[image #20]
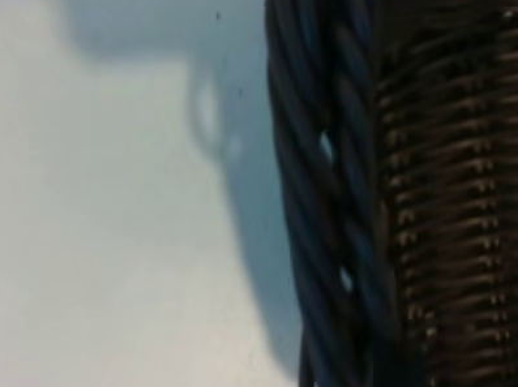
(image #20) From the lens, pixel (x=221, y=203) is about eight inches away.
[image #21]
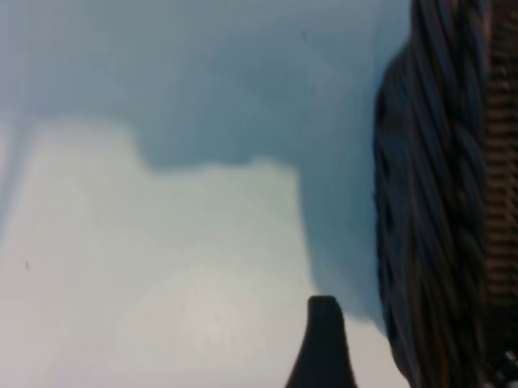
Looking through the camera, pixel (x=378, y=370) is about seven inches away.
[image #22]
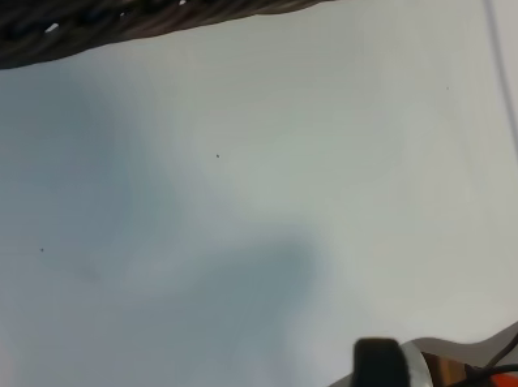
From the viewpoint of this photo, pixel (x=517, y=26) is fifteen inches away.
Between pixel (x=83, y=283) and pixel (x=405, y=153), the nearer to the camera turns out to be pixel (x=83, y=283).
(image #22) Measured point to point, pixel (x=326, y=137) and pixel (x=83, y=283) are five inches apart.
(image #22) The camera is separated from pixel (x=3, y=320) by ten inches.
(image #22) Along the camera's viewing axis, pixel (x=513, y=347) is sixteen inches out.
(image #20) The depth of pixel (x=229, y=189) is eight inches.
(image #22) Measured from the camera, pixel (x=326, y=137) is thirteen inches away.
